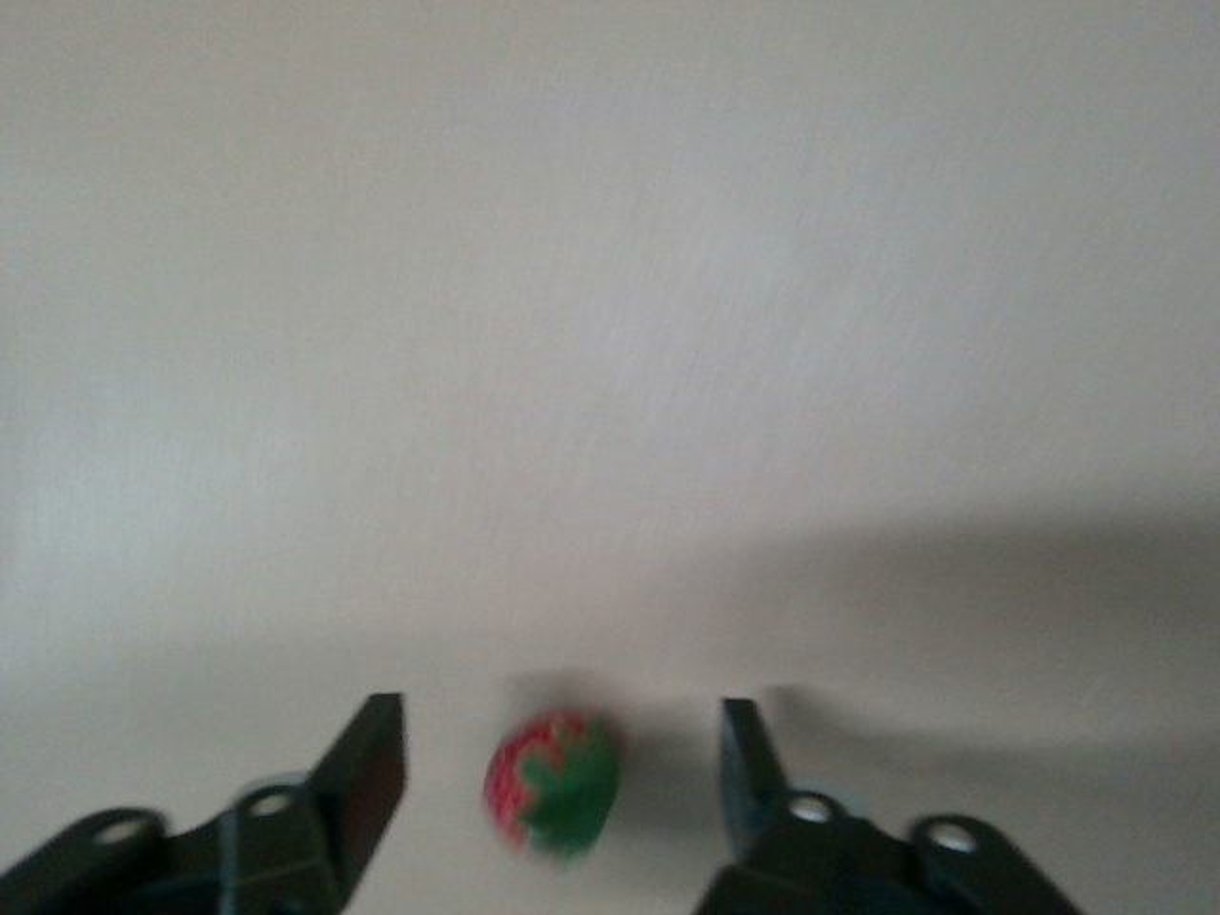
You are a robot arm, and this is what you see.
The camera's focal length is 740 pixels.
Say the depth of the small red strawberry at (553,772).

Approx. 16.4 centimetres.

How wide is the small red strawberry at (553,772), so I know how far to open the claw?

Approx. 3.0 centimetres.

